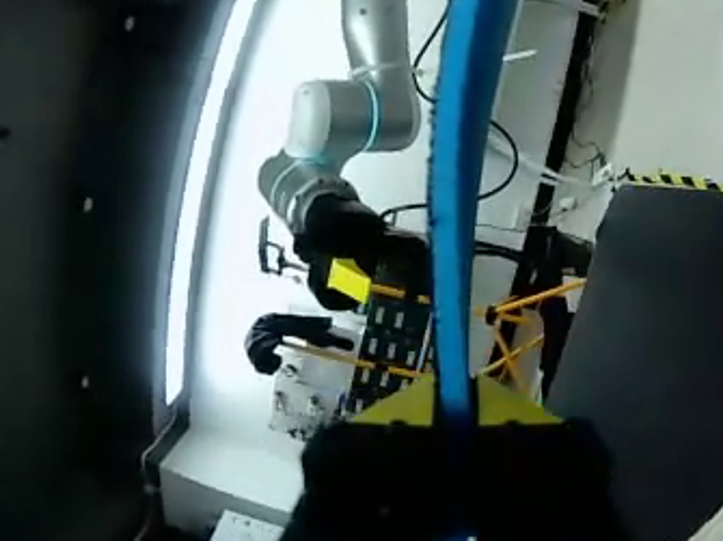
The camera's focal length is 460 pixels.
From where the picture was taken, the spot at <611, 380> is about 0.52 m away.
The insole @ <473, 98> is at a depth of 0.08 m.
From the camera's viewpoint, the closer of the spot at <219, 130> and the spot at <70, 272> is the spot at <70, 272>.
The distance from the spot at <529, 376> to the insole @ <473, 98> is 2.99 m.
